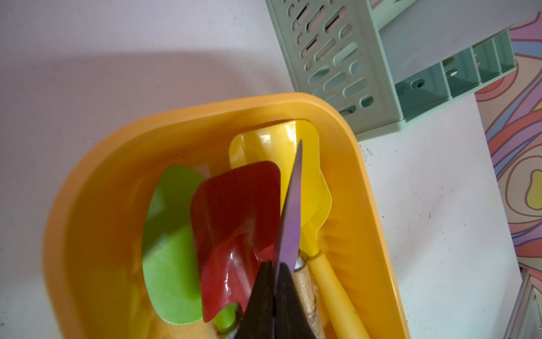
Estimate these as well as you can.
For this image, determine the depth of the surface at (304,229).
0.166 m
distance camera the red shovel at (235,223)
0.116 m
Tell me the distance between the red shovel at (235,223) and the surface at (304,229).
0.074 m
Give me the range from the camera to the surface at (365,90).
0.137 m
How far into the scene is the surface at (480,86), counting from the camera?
0.195 m
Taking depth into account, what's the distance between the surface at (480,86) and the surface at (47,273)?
0.337 m
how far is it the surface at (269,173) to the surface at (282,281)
0.062 m
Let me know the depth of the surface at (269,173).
0.125 m
